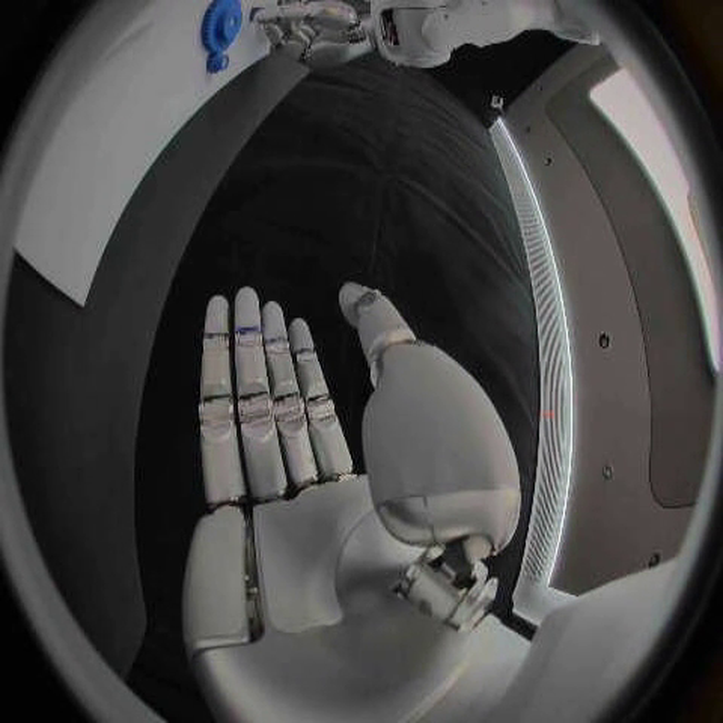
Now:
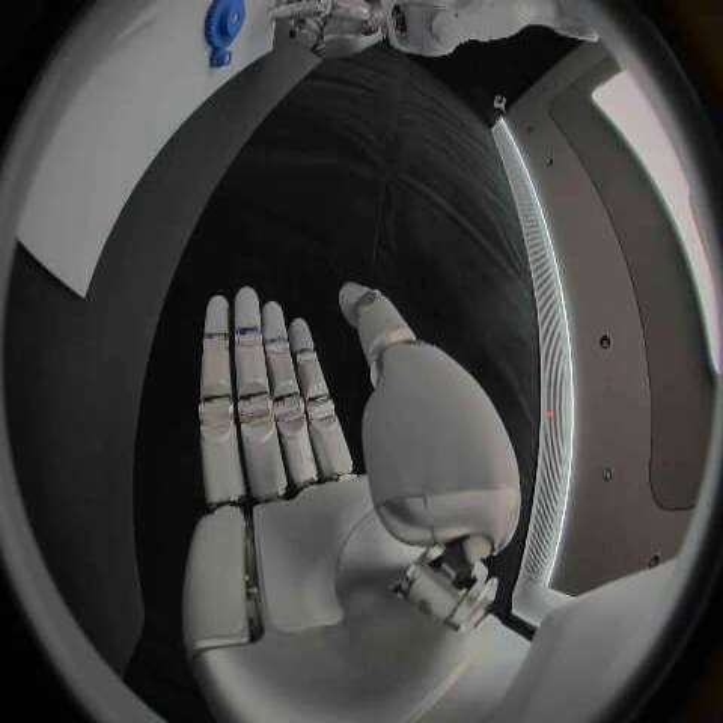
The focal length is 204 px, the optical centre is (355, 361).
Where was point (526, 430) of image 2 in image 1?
[526, 429]
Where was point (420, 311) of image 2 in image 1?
[420, 311]
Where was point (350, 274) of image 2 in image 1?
[349, 275]
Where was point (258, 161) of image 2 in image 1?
[257, 163]
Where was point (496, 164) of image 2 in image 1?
[494, 165]
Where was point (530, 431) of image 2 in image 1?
[530, 431]
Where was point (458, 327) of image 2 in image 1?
[457, 327]
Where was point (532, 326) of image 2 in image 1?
[531, 325]
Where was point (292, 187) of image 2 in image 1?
[292, 189]
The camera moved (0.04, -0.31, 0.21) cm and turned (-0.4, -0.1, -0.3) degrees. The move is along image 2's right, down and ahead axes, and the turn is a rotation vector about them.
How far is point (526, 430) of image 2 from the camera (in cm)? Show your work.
Same point in image 1: (526, 429)
Lens distortion: too large to triangulate
Depth ≈ 93.1 cm
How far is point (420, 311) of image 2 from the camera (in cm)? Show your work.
Same point in image 1: (420, 311)
Lens distortion: too large to triangulate
Depth ≈ 70.7 cm
